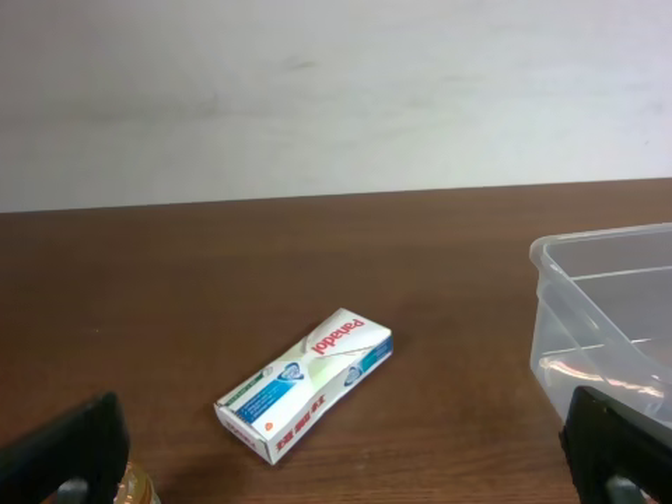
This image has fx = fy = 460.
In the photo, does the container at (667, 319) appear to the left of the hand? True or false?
False.
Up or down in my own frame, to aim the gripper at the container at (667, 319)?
Down.
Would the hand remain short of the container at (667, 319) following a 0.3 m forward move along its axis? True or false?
False.
